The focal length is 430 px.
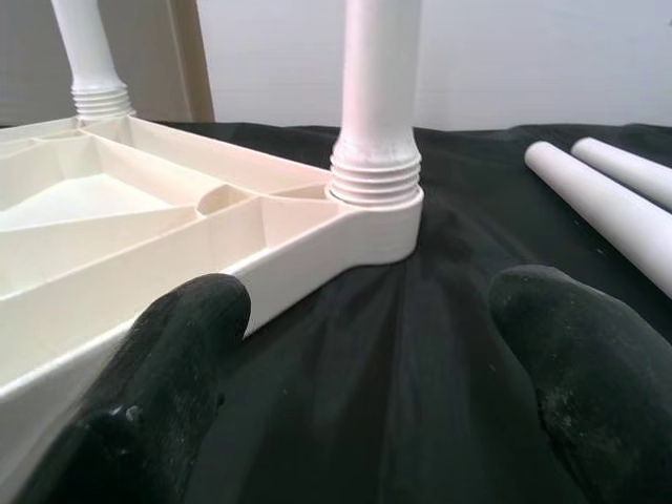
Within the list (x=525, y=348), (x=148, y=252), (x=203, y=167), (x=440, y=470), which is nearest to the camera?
(x=525, y=348)

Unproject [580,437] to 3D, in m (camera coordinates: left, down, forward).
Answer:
(-0.039, 0.030, 0.067)

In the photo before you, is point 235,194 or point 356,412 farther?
point 235,194

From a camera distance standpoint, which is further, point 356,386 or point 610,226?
point 610,226

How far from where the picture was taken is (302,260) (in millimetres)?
191

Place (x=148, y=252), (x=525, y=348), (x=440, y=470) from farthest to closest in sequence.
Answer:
(x=148, y=252) → (x=440, y=470) → (x=525, y=348)

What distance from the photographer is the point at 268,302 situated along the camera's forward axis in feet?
0.597

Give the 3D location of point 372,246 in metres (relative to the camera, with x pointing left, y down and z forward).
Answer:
(-0.019, 0.000, 0.222)

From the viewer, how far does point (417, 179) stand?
221 millimetres

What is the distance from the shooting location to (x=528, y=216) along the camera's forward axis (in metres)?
0.287

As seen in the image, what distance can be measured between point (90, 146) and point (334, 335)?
0.983ft

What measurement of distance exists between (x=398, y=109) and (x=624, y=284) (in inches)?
5.62

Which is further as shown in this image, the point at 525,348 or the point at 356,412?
the point at 356,412

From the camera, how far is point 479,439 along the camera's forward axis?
5.28 inches

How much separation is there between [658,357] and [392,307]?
139mm

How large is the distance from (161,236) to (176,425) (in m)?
0.144

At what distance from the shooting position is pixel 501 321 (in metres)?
0.094

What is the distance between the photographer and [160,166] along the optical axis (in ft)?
0.995

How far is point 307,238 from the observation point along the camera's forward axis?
0.618ft

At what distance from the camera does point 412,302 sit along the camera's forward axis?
0.201m

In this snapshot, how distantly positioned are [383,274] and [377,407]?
88mm

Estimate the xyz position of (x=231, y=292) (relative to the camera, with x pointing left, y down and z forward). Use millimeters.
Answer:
(23, 10, 92)

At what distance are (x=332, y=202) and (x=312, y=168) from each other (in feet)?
0.144
